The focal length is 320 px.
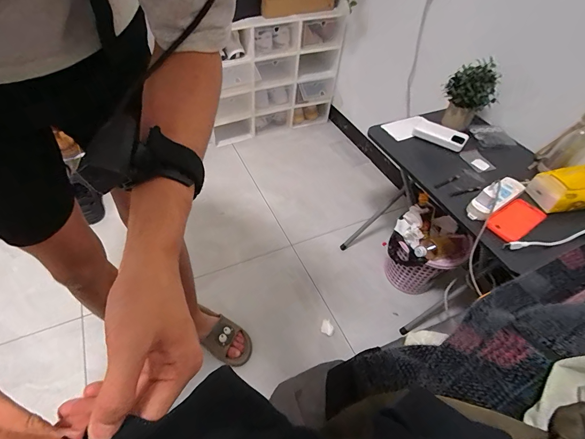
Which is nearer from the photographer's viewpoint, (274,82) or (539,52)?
(539,52)

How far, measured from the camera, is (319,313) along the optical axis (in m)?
1.125

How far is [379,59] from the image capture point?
1470 mm

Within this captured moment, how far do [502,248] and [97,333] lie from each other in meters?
1.199

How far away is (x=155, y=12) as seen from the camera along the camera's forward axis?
0.927ft

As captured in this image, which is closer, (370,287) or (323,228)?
(370,287)

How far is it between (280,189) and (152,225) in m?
1.359

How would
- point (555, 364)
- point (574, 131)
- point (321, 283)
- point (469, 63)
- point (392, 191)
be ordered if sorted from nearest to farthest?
1. point (555, 364)
2. point (574, 131)
3. point (469, 63)
4. point (321, 283)
5. point (392, 191)

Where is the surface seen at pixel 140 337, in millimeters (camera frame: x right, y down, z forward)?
(-99, 76, 194)

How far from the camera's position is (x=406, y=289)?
1.176 m

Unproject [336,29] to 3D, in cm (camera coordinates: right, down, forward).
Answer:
(21.1, -94.0, 163.1)

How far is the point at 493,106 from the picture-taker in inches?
38.94

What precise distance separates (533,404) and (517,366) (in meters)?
0.042

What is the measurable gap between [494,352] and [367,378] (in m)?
0.163

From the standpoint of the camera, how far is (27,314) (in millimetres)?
1015

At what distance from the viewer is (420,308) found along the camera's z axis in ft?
3.734

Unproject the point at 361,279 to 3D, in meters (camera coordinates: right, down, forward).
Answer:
(0.258, 0.236, 1.233)

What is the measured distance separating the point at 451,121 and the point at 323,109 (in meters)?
0.984

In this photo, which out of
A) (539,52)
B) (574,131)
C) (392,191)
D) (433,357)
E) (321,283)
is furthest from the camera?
(392,191)

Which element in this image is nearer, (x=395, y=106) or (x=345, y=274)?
(x=345, y=274)

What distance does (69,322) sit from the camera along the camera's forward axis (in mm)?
987

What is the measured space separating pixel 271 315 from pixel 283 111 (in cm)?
114.6

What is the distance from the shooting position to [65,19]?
15.13 inches
